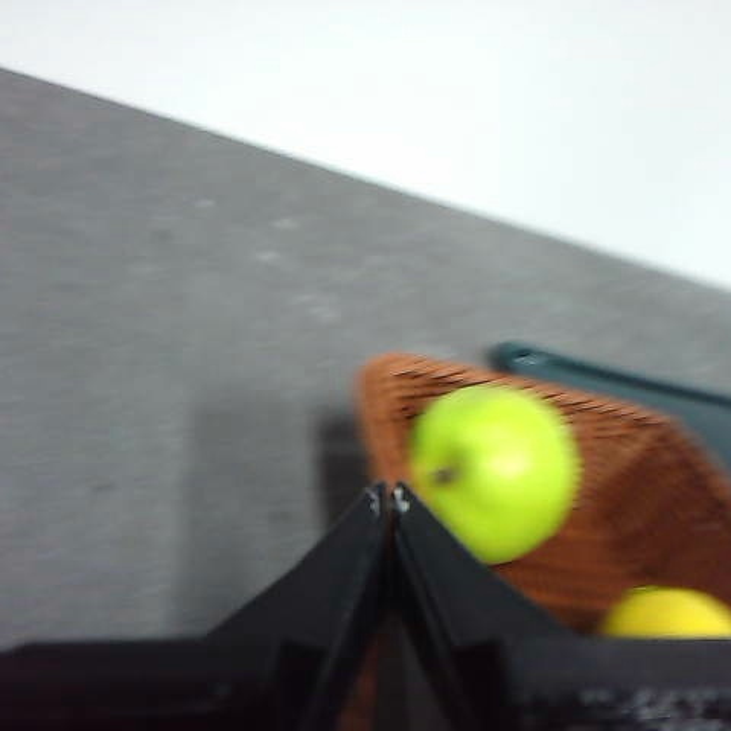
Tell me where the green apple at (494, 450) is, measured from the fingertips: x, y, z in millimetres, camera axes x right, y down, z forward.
40, 5, 130

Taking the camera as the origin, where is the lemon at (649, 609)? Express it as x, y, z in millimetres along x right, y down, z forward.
94, 88, 250

